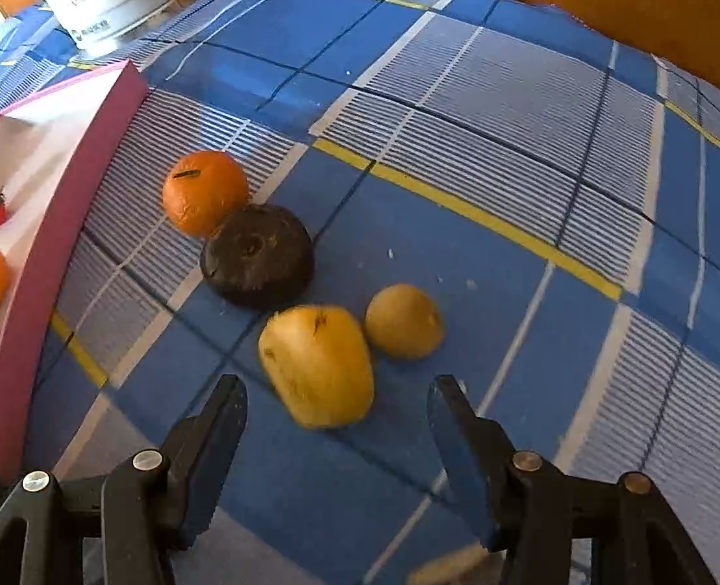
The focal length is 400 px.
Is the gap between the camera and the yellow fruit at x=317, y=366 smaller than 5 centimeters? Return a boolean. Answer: false
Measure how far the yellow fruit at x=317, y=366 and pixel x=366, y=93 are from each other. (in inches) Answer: about 6.3 inches
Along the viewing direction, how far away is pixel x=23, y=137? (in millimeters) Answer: about 241 millimeters
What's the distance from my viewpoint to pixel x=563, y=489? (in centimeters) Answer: about 6.9 centimeters
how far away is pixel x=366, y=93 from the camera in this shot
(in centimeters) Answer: about 20.6 centimeters
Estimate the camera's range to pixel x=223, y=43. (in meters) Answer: about 0.240 meters
